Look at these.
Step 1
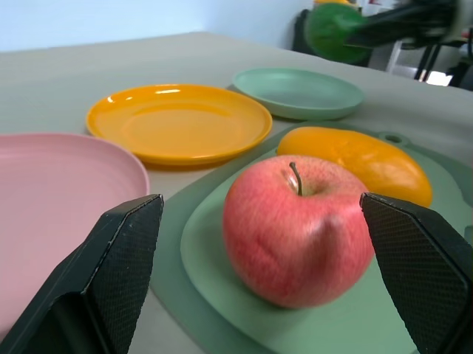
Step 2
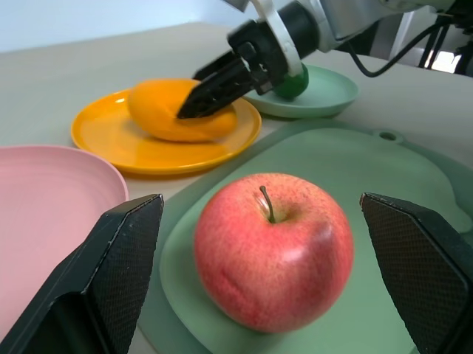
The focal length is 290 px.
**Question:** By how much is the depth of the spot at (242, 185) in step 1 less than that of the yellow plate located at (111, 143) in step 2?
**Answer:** 14.6 cm

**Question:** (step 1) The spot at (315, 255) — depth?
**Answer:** about 11.2 cm

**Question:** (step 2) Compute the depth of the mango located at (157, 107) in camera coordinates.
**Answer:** about 27.1 cm

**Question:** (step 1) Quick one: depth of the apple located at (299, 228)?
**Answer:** about 11.3 cm

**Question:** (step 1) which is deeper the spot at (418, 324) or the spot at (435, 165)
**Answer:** the spot at (435, 165)

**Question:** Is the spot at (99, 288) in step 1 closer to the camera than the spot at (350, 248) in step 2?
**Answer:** yes

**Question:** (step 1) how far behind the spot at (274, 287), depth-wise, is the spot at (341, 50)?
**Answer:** about 18.0 cm

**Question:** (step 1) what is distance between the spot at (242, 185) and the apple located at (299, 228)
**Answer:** about 3.6 cm

